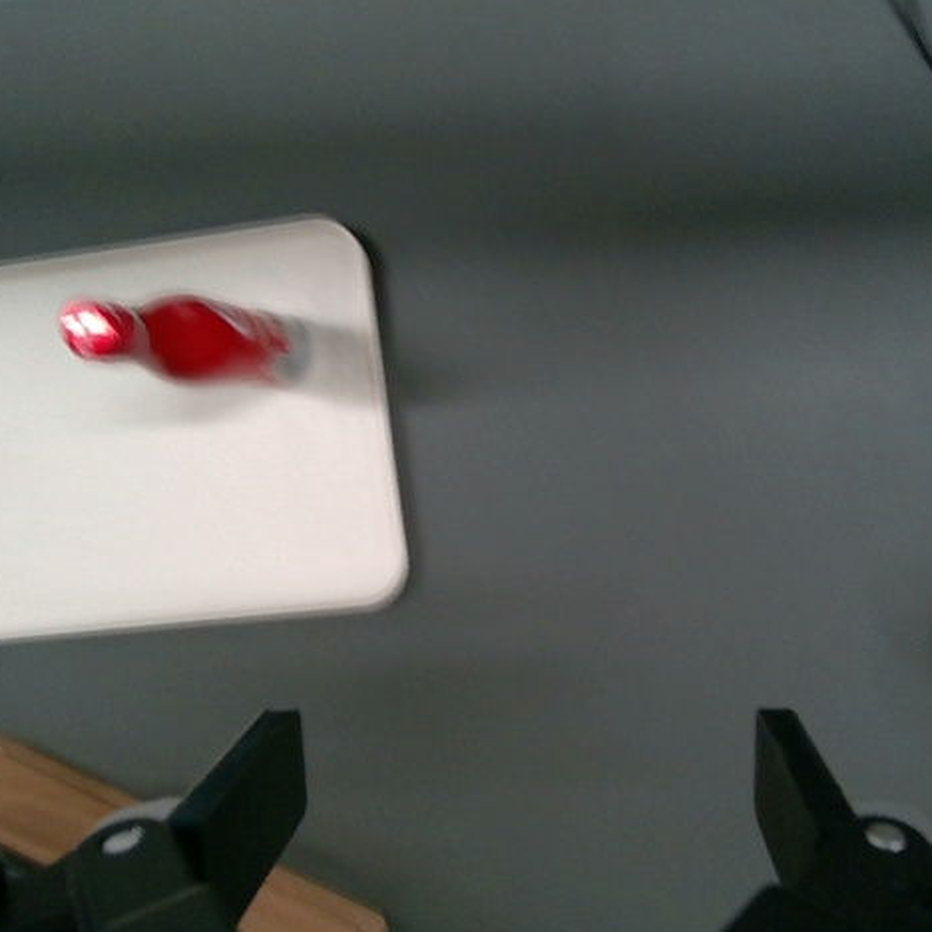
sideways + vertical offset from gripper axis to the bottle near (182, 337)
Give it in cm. left 19.7 / up 8.6
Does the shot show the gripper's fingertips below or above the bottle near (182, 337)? below
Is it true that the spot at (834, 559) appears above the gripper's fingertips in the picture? yes
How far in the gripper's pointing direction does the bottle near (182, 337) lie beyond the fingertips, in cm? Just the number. 26.3
